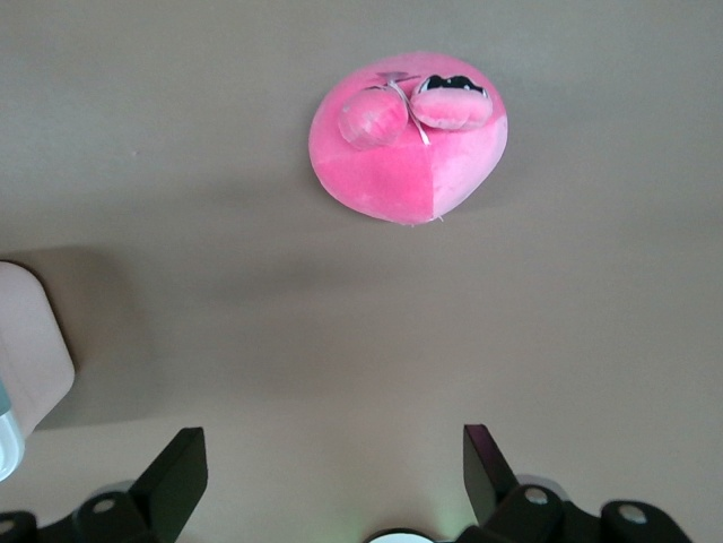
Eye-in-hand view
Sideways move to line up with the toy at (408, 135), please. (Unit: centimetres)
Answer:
4.6 to the right
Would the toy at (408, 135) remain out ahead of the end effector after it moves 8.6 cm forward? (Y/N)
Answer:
Y
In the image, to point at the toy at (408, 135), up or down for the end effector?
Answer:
up
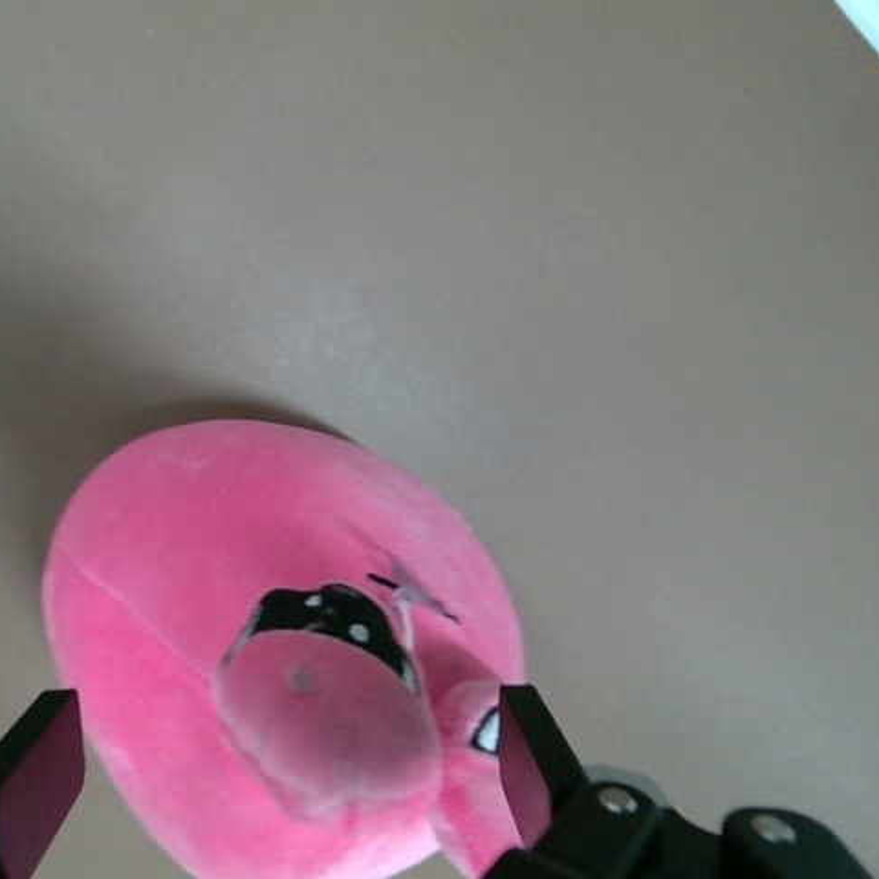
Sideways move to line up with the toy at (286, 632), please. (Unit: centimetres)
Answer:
0.1 to the left
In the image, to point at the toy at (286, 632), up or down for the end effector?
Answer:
up
